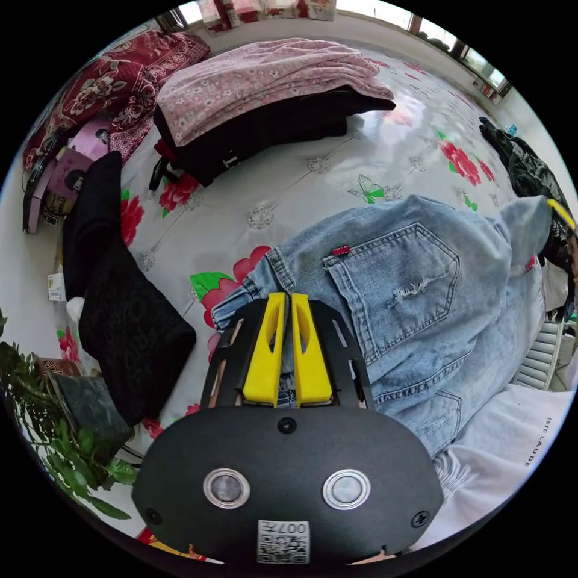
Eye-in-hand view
Q: Give the pixel coordinates of a floral bed.
A: (313, 180)
Q: From the camera's point of view, is the point at (235, 377) more than 2 inches away?
A: yes
Q: What's the camera's distance to the point at (297, 224)?
A: about 8.1 inches
